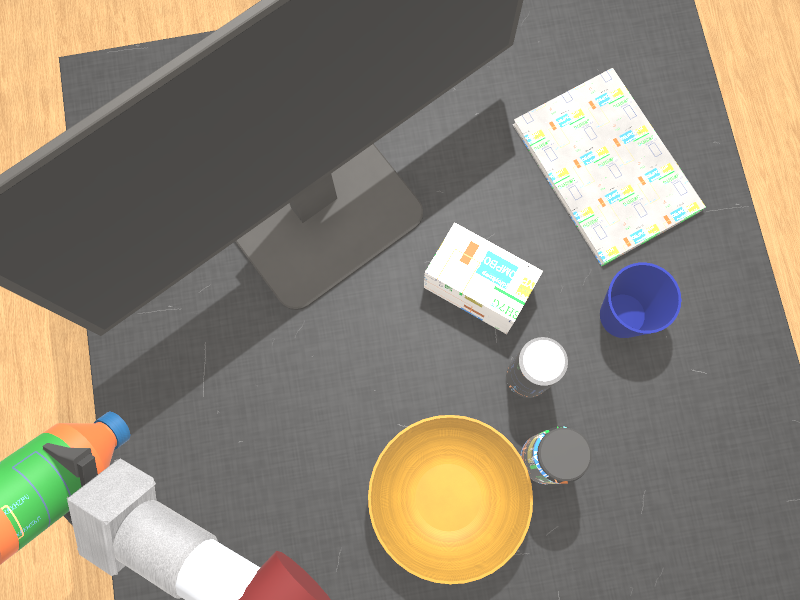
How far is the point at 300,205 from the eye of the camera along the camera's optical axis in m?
1.022

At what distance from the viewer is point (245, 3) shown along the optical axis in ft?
6.538

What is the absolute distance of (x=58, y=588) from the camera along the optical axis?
170.8cm

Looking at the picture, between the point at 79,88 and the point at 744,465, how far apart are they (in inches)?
38.63

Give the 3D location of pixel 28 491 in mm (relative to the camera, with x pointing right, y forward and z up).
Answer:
(-277, 631, -143)

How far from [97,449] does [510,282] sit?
0.504m

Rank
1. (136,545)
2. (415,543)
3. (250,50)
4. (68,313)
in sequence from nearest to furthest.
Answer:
1. (136,545)
2. (250,50)
3. (68,313)
4. (415,543)

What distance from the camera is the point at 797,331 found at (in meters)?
1.805

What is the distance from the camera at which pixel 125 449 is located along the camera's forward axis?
1.029m

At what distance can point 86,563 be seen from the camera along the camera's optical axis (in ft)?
5.638

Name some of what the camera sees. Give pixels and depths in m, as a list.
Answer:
- can [537, 367]: 0.910 m
- bowl [450, 499]: 1.008 m

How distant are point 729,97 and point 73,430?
1705 millimetres

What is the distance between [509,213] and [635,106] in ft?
0.716

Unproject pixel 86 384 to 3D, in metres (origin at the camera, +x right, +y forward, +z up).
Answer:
(-0.668, 1.799, -0.180)

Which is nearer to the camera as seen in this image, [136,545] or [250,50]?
[136,545]

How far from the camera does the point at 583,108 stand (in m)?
1.103

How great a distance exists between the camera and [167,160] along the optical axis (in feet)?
2.326
